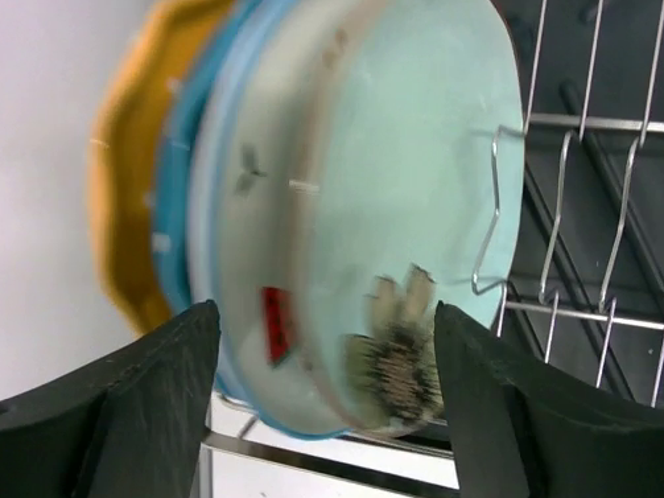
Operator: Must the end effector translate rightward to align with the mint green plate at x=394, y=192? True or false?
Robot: true
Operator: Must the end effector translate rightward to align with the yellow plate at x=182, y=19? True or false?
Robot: false
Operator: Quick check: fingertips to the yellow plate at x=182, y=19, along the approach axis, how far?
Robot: roughly 10.0 centimeters
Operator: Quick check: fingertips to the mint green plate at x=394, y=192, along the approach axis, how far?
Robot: roughly 7.2 centimeters
